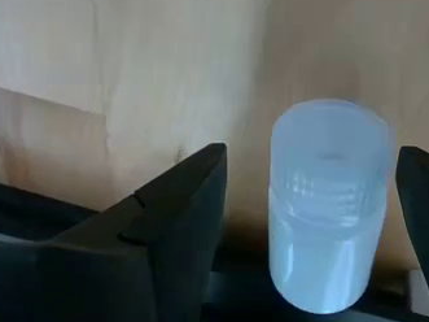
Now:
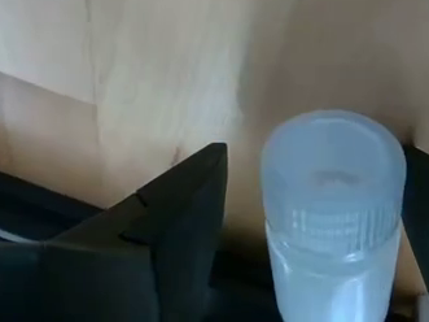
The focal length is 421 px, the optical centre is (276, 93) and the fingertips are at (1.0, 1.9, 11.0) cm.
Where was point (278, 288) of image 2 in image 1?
[275, 264]
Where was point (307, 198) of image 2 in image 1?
[311, 171]
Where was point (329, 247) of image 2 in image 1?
[330, 211]
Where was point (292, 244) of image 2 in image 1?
[296, 211]
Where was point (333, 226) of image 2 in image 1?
[335, 192]
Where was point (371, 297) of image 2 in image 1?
[359, 259]
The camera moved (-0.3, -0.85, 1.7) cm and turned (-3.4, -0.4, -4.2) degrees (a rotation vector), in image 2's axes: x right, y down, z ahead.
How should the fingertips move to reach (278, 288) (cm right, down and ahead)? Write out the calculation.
In image 1: (275, 264)
Lens distortion: small
Corrected for the turn = (275, 264) rotated by (3.4, 0.4, 4.2) degrees = (267, 235)
Parallax in y = 235 - 288 = -53 px
Pixels from centre = 235 - 93 = 142 px
Depth = (focal length * move down - pixels from centre * move ahead) / parallax = (421 * (-0.85) - 142 * 1.7) / (-53) = (-357.85 - 241.4) / (-53) = -599.25 / (-53) = 11.3 cm
Right of the camera = (x - centre x) * depth / focal length = (278 - 276) * 11.3 / 421 = 0.1 cm
Down from the camera = (y - centre y) * depth / focal length = (288 - 93) * 11.3 / 421 = 5.2 cm
Offset = (right, down, depth) - fingertips = (0.1, 5.2, 11.3) - (1.0, 1.9, 11.0) = (-0.9, 3.3, 0.3) cm
Between the fingers? no
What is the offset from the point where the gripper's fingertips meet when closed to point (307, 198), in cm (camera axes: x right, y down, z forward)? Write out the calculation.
In image 1: (311, 171)
Lens distortion: small
Corrected for the turn = (311, 171) rotated by (3.4, 0.4, 4.2) degrees = (309, 148)
Parallax in y = 148 - 198 = -50 px
Pixels from centre = 148 - 93 = 55 px
Depth = (focal length * move down - pixels from centre * move ahead) / parallax = (421 * (-0.85) - 55 * 1.7) / (-50) = (-357.85 - 93.5) / (-50) = -451.35 / (-50) = 9.0 cm
Right of the camera = (x - centre x) * depth / focal length = (307 - 276) * 9.0 / 421 = 0.7 cm
Down from the camera = (y - centre y) * depth / focal length = (198 - 93) * 9.0 / 421 = 2.2 cm
Offset = (right, down, depth) - fingertips = (0.7, 2.2, 9.0) - (1.0, 1.9, 11.0) = (-0.3, 0.3, -2.0) cm
Between the fingers? yes
